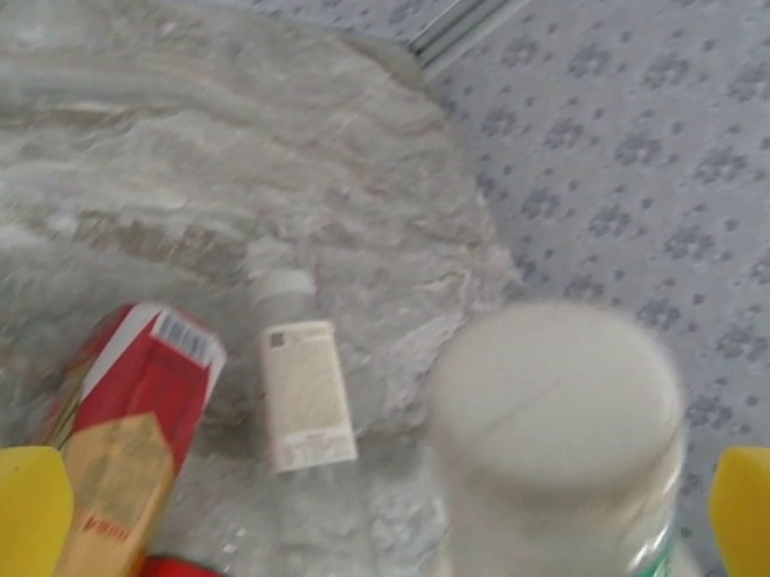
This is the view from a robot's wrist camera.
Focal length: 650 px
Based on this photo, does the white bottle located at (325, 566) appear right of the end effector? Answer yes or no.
No

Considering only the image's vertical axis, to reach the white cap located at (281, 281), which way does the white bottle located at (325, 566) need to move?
up

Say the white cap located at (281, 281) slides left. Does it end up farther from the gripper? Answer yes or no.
Yes

